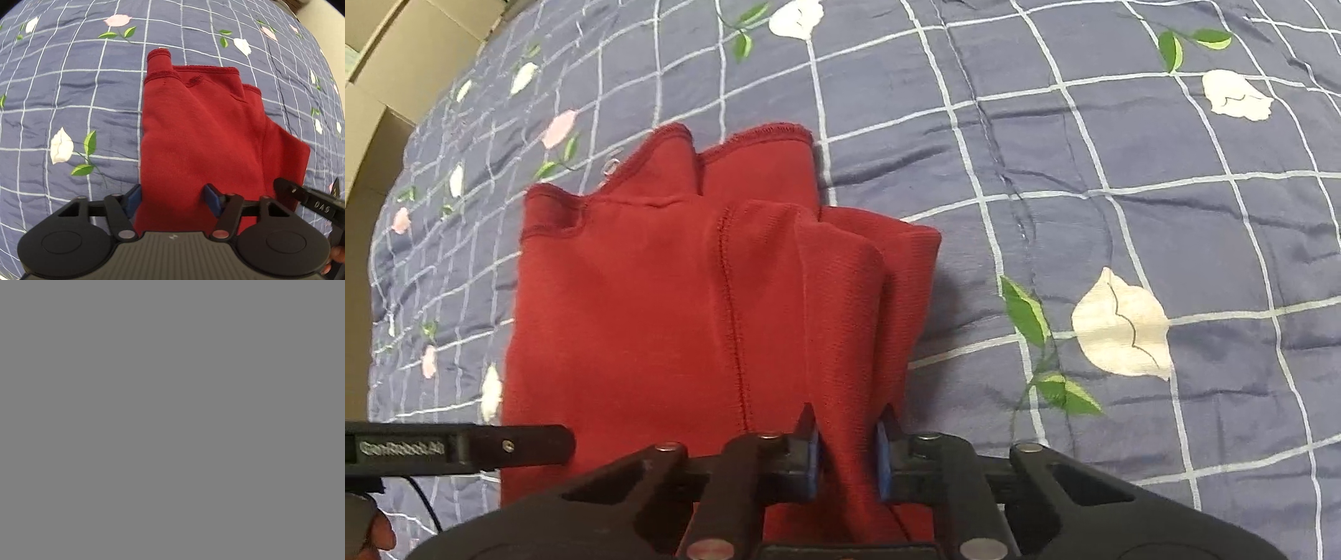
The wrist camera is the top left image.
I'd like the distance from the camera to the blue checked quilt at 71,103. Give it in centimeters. Close to 18.8 cm.
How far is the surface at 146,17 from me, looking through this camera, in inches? Its depth is about 8.8 in.
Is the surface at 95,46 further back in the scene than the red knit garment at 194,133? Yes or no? Yes
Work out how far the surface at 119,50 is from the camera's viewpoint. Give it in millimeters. I'd say 210 mm.
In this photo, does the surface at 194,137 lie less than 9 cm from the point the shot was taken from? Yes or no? No
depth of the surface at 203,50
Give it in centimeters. The surface at 203,50 sits about 24.2 cm away.
